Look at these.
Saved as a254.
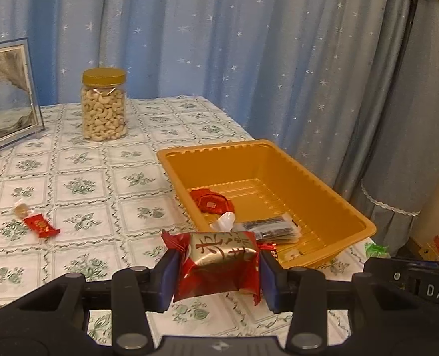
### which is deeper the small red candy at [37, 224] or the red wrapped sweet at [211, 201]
When the small red candy at [37, 224] and the red wrapped sweet at [211, 201] are compared by camera distance, the farther is the red wrapped sweet.

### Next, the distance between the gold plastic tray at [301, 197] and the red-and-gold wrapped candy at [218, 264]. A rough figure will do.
Measured point to point, the gold plastic tray at [301, 197] and the red-and-gold wrapped candy at [218, 264] are 34 centimetres apart.

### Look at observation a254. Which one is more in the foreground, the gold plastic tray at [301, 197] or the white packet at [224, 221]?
Between the gold plastic tray at [301, 197] and the white packet at [224, 221], the lens is nearest to the white packet.

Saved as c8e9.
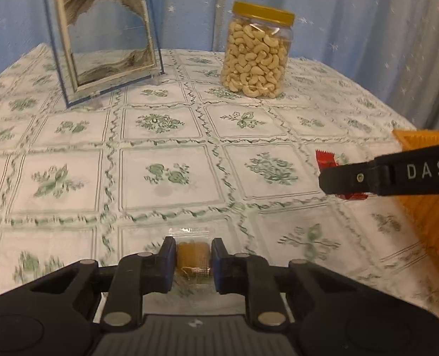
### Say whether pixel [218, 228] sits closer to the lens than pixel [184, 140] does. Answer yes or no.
Yes

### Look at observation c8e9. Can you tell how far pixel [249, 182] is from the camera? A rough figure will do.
The scene depth at pixel [249, 182] is 23 centimetres.

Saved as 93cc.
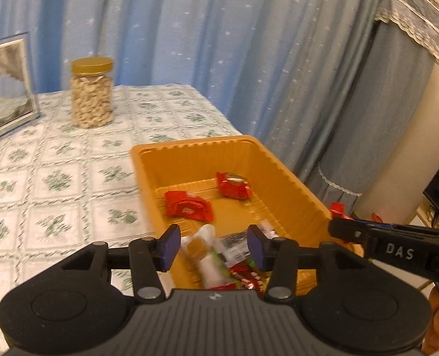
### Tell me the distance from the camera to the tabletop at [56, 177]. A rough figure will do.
From the lens, the tabletop at [56, 177] is about 29 centimetres away.

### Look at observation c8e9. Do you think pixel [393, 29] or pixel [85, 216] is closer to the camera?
Of the two, pixel [393, 29] and pixel [85, 216], the one nearest the camera is pixel [85, 216].

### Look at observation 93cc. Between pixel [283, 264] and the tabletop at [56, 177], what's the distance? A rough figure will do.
The direct distance between pixel [283, 264] and the tabletop at [56, 177] works out to 35 centimetres.

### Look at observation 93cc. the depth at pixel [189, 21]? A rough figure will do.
Pixel [189, 21] lies at roughly 60 centimetres from the camera.

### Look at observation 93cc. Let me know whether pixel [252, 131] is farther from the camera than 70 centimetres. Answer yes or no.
Yes

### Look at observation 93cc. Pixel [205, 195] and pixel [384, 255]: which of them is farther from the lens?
Ranking pixel [205, 195] and pixel [384, 255] by depth, the farther comes out as pixel [205, 195].

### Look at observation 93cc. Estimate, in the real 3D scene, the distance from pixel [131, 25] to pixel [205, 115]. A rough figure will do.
The vector from pixel [131, 25] to pixel [205, 115] has a length of 43 centimetres.

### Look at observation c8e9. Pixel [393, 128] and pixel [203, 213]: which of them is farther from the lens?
Checking pixel [393, 128] against pixel [203, 213], the farther from the camera turns out to be pixel [393, 128].

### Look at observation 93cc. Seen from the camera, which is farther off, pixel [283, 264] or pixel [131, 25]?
Between pixel [131, 25] and pixel [283, 264], the one that lies farther from the camera is pixel [131, 25].

